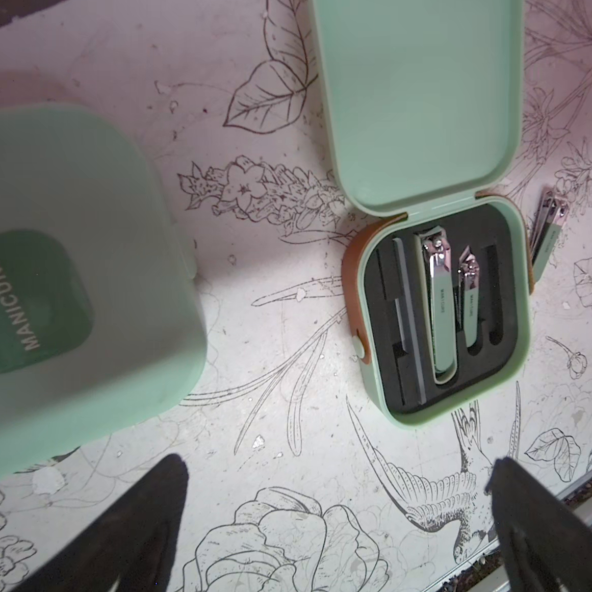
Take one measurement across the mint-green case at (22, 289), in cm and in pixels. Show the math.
Physical size ≈ 10.8 cm
Opposite edges: (1, 110), (43, 459)
Size in pixels = √((43 - 1)² + (459 - 110)²) = 352 px
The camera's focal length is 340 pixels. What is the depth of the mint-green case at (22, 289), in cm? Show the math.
Distance from the camera = focal length × physical size / size in pixels = 340 × 10.8 / 352 = 10.4 cm
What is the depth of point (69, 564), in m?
0.061
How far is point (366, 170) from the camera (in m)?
0.175
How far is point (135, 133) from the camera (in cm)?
13.9
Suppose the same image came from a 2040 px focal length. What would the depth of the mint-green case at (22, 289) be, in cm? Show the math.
Distance from the camera = focal length × physical size / size in pixels = 2040 × 10.8 / 352 = 62.6 cm
